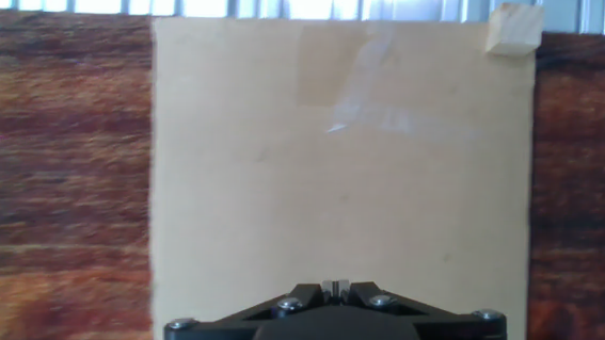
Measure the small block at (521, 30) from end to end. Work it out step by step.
Real size ≈ 3.7 cm
Edges: (488, 27), (541, 32)
Size in the image = √((541 − 488)² + (32 − 27)²) = 53 px
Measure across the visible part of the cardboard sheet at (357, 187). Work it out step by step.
Real size ≈ 28.9 cm
Edges: (152, 184), (528, 190)
Size in the image = √((528 − 152)² + (190 − 184)²) = 376 px
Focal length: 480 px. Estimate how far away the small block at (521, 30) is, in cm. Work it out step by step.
Depth = focal length × real size ÷ size in the image = 480 × 3.7 ÷ 53 = 33.5 cm
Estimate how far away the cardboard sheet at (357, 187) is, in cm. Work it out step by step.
Depth = focal length × real size ÷ size in the image = 480 × 28.9 ÷ 376 = 36.9 cm
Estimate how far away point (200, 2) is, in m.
0.367
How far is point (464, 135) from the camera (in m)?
0.373
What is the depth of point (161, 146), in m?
0.362
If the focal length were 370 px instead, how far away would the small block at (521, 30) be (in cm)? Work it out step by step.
Depth = focal length × real size ÷ size in the image = 370 × 3.7 ÷ 53 = 25.8 cm
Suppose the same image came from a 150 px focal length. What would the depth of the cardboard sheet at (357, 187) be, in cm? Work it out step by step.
Depth = focal length × real size ÷ size in the image = 150 × 28.9 ÷ 376 = 11.5 cm
